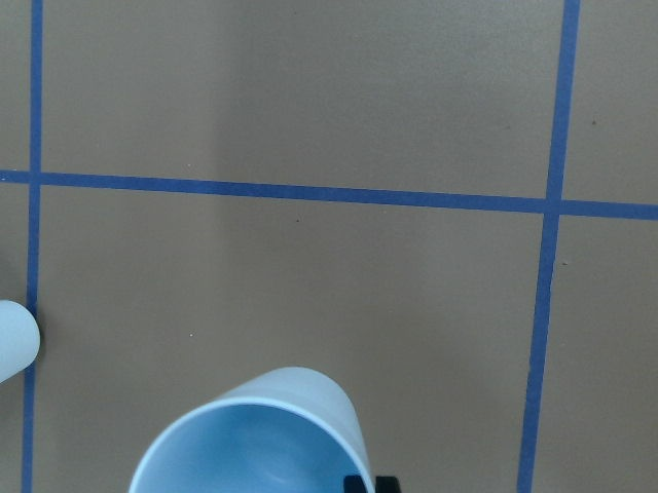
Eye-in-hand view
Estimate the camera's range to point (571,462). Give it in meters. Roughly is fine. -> 0.33 m
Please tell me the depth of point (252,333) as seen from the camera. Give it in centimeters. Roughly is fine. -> 36 cm
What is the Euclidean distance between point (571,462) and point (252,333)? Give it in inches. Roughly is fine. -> 10 in
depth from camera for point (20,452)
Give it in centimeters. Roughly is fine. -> 40 cm
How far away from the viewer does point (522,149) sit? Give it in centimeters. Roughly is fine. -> 32 cm
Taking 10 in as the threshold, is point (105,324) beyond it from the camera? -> Yep
